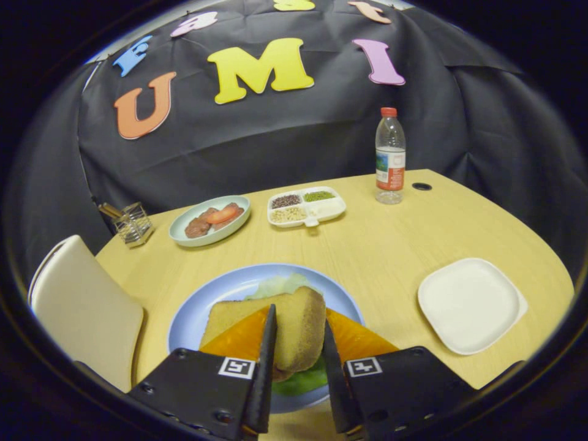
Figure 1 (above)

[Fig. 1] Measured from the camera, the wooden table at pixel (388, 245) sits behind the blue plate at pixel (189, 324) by 109 mm.
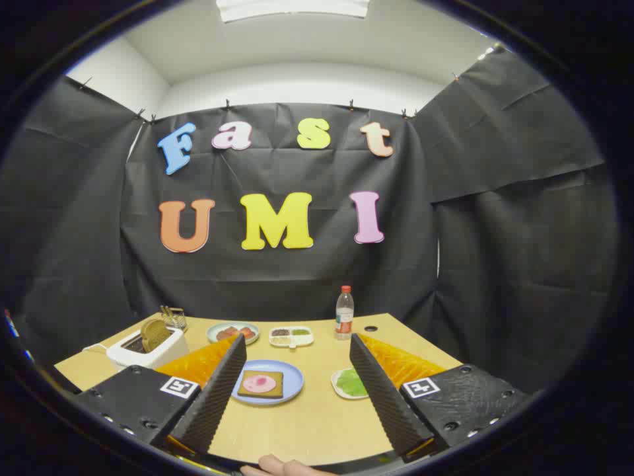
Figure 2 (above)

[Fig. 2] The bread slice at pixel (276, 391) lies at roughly 343 mm from the camera.
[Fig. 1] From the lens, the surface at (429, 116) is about 561 mm away.
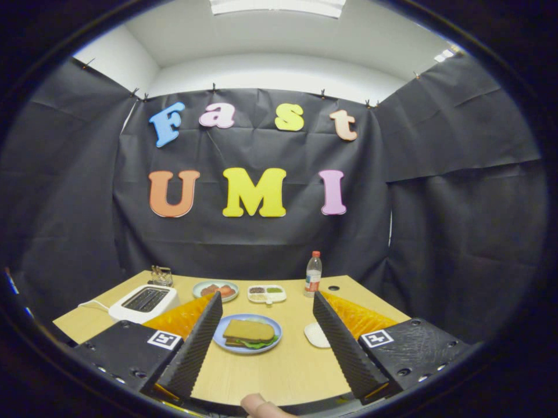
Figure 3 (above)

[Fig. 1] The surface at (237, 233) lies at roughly 393 mm from the camera.
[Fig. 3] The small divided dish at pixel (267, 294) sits 705 mm from the camera.
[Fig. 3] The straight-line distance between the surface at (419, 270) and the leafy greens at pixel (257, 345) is 978 mm.
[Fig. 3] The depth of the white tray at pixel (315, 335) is 413 mm.
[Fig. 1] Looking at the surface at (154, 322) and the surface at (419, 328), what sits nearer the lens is the surface at (419, 328).
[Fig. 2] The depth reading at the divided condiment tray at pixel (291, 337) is 680 mm.
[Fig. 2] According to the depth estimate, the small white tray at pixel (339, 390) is 370 mm from the camera.
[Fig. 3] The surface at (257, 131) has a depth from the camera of 1065 mm.
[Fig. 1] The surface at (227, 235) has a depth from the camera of 369 mm.
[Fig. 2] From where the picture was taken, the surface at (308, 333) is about 715 mm away.
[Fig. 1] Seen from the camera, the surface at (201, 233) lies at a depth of 387 mm.
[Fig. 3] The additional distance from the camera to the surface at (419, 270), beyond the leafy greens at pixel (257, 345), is 450 mm.
